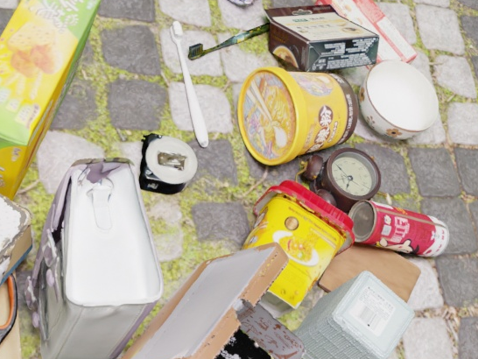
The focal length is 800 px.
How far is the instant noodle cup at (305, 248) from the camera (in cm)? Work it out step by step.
Endpoints: (346, 213), (264, 307)
Real size: about 14.3 cm
Size in pixels = sqrt((346 - 264)^2 + (307 - 213)^2) = 125 px
Depth = focal length * real size / size in pixels = 800 * 14.3 / 125 = 91.5 cm
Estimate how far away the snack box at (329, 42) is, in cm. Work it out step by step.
Endpoints: (268, 43), (378, 37)
Real size: about 14.9 cm
Size in pixels = sqrt((378 - 268)^2 + (43 - 37)^2) = 110 px
Depth = focal length * real size / size in pixels = 800 * 14.9 / 110 = 108.4 cm
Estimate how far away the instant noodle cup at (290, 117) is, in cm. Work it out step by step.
Endpoints: (236, 114), (358, 114)
Real size: about 15.3 cm
Size in pixels = 358 - 236 = 122 px
Depth = focal length * real size / size in pixels = 800 * 15.3 / 122 = 100.3 cm
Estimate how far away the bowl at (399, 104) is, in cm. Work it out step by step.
Endpoints: (359, 104), (439, 104)
Real size: about 10.9 cm
Size in pixels = 439 - 359 = 80 px
Depth = focal length * real size / size in pixels = 800 * 10.9 / 80 = 109.0 cm
